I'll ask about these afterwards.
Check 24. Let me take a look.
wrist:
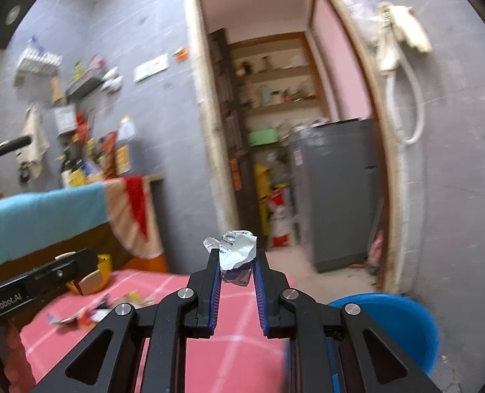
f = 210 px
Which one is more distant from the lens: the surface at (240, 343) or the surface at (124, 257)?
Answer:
The surface at (124, 257) is more distant.
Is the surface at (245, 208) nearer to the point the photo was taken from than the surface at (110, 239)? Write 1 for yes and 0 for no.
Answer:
0
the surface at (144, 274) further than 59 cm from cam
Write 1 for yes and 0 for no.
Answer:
0
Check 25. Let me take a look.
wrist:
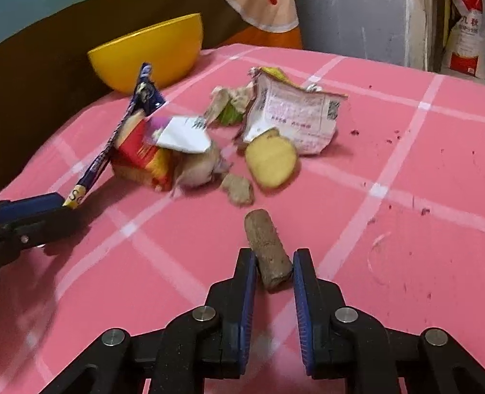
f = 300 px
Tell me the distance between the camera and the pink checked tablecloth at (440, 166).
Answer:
The camera is 14.9 cm from the pink checked tablecloth at (440, 166).
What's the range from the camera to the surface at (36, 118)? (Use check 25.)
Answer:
The camera is 27.5 cm from the surface at (36, 118).
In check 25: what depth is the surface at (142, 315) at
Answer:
Its depth is about 12.8 cm.
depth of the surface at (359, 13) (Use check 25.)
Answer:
53.1 cm or so.
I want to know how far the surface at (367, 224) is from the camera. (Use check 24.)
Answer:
Roughly 103.8 cm from the viewpoint.
